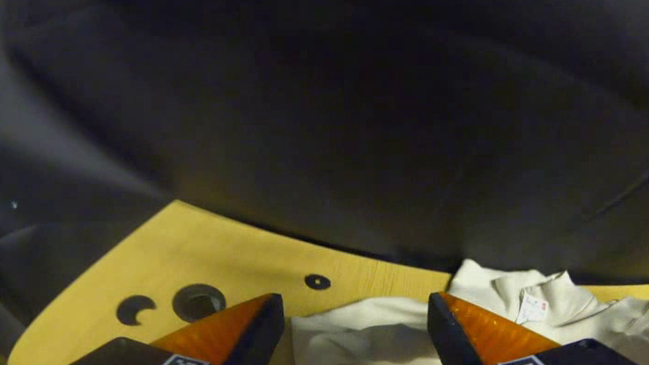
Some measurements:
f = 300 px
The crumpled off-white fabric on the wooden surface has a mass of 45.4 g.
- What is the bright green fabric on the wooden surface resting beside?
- The fabric on the wooden surface is off-white rather than bright green, and it lies beside the gripper's fingers.
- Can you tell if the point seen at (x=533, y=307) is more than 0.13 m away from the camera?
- yes
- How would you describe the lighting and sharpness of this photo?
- The photo is dimly lit with a warm tone on the wooden surface, and it appears somewhat soft and grainy.
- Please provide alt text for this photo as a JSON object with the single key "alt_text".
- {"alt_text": "A gripper with orange fingers above a light wooden surface holding crumpled off-white fabric and dark round items, with a black backdrop behind."}
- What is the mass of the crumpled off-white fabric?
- The crumpled off-white fabric has a mass of 45.4 g.
